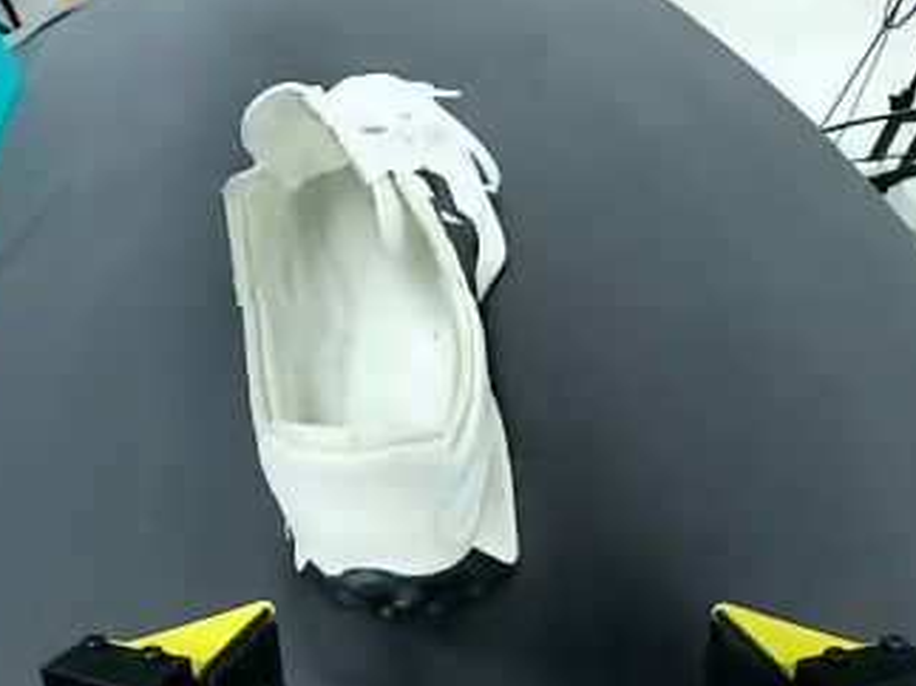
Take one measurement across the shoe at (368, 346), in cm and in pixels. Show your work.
Physical span ≈ 7.6 cm
Edge pixels: (246, 360), (485, 334)
Span in the image = √((485 − 246)² + (360 − 334)²) = 240 px
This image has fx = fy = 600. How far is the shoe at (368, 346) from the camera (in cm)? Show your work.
Depth = focal length × physical span ÷ span in the image = 600 × 7.6 ÷ 240 = 19.0 cm
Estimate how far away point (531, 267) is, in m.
0.308
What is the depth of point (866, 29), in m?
1.923
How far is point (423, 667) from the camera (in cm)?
21.8
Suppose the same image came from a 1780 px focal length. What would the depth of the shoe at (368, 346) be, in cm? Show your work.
Depth = focal length × physical span ÷ span in the image = 1780 × 7.6 ÷ 240 = 56.4 cm
